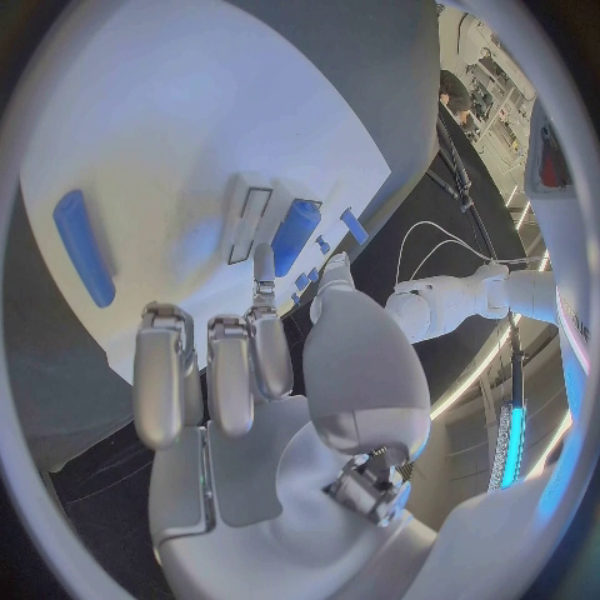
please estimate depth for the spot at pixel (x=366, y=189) 21.9cm.
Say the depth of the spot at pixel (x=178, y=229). 8.0cm.
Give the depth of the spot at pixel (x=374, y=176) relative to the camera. 20.3cm.
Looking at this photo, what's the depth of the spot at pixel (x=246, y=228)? 10.7cm.
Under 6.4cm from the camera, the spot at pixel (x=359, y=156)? No.
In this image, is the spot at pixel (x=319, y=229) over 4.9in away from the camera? Yes.
